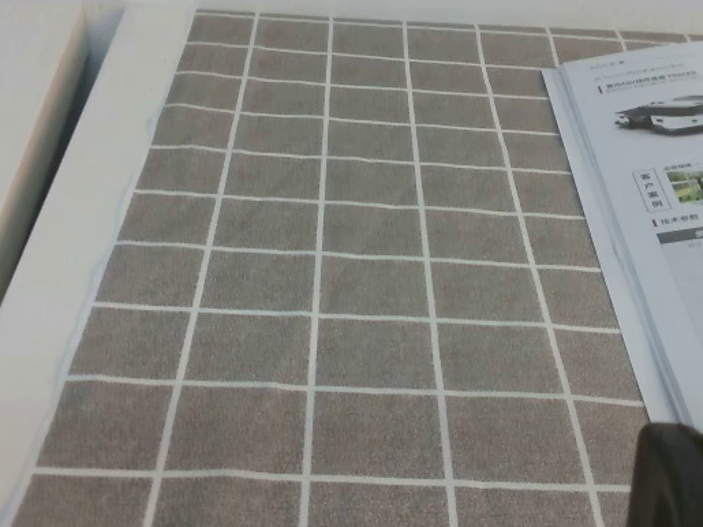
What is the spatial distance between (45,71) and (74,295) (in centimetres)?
19.7

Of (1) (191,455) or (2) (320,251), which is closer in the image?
(1) (191,455)

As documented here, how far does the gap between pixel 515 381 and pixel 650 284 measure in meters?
0.092

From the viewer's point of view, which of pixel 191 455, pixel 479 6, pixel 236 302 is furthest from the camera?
pixel 479 6

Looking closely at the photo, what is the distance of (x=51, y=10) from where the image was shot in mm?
547

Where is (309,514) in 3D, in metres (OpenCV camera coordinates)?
(-0.014, 0.083, 0.274)

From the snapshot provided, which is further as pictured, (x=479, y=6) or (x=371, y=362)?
(x=479, y=6)

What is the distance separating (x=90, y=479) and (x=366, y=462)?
93mm

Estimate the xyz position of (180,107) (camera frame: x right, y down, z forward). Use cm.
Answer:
(-9.5, -8.7, 46.7)

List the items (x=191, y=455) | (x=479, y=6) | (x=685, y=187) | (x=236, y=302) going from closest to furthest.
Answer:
(x=191, y=455) → (x=236, y=302) → (x=685, y=187) → (x=479, y=6)

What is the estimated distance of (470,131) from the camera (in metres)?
0.467

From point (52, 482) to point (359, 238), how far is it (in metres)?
0.172

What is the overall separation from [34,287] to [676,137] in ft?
1.096

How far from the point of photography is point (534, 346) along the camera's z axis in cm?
34.0

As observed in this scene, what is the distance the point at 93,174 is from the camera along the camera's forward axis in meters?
0.414

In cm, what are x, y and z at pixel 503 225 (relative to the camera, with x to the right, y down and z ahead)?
(7.4, -1.8, 40.2)

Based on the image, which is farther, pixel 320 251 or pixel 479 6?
pixel 479 6

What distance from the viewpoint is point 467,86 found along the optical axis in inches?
19.97

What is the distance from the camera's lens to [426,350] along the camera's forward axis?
33.4 cm

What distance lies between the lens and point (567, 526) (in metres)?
0.276

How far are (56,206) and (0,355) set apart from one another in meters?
0.095

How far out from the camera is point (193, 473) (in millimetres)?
284

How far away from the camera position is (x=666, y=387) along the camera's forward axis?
0.326 m
